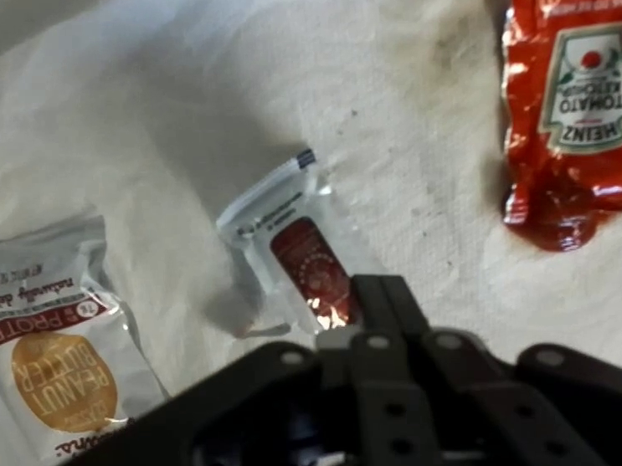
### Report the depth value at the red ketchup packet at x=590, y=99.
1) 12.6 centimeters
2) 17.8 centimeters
2) 17.8 centimeters

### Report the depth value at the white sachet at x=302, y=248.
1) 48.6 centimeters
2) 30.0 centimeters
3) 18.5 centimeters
3) 18.5 centimeters

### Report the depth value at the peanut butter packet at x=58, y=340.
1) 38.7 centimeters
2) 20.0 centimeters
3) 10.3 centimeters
2) 20.0 centimeters

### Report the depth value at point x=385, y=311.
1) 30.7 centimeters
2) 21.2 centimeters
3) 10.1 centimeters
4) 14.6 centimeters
4) 14.6 centimeters

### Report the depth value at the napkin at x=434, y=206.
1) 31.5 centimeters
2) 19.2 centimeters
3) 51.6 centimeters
2) 19.2 centimeters

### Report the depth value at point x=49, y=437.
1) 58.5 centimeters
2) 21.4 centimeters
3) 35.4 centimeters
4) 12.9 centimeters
2) 21.4 centimeters

